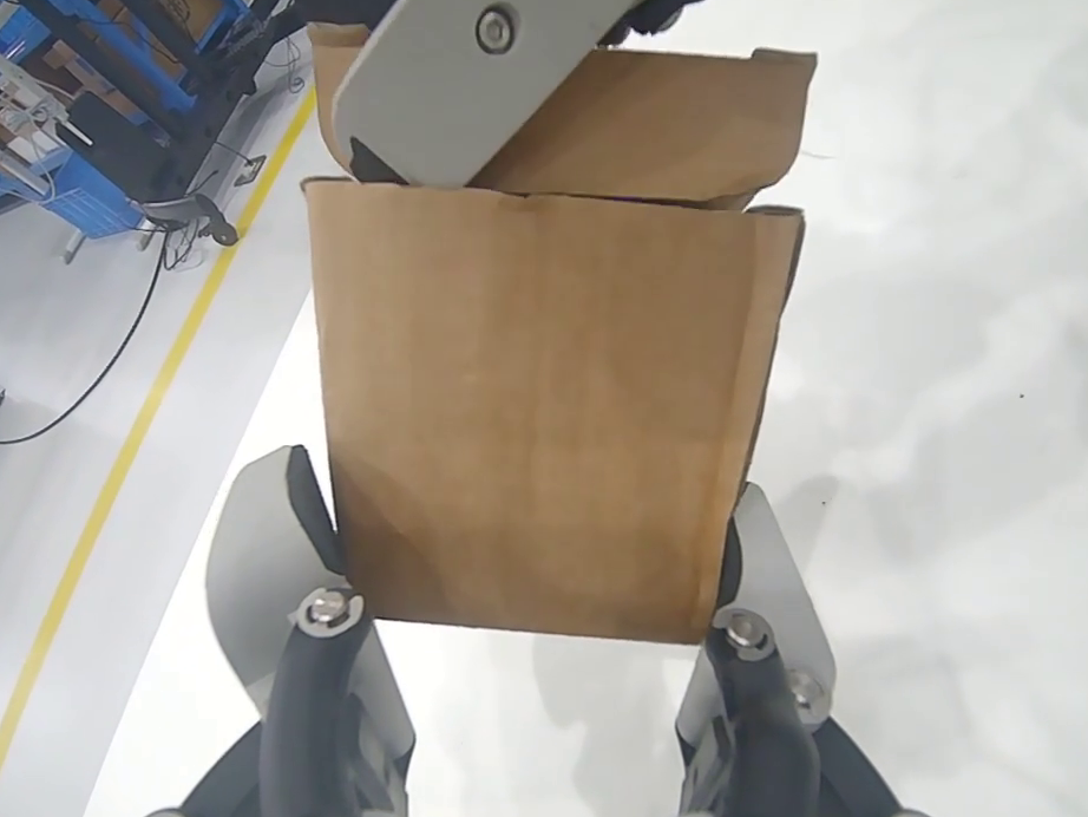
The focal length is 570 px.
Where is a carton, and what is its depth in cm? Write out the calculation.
Position in the image: (541, 400)
Opposite edges: (318, 321), (773, 350)
Size in pixels = √((773 - 318)² + (350 - 321)²) = 456 px
Actual size ≈ 8.0 cm
Distance = focal length · actual size / size in pixels = 570 · 8.0 / 456 = 10.0 cm
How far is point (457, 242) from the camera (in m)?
0.092
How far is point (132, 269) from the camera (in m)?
2.164
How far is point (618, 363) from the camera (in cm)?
9.9
